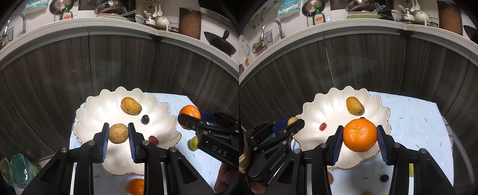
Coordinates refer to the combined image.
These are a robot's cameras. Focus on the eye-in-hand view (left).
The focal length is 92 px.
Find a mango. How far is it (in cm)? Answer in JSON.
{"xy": [131, 106], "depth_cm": 29.8}
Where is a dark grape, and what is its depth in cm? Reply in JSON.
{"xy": [145, 119], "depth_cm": 27.6}
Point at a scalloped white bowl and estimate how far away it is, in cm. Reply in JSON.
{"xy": [92, 117], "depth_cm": 26.9}
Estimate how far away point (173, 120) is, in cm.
23.4
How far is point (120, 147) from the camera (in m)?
0.221
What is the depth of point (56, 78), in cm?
29.2
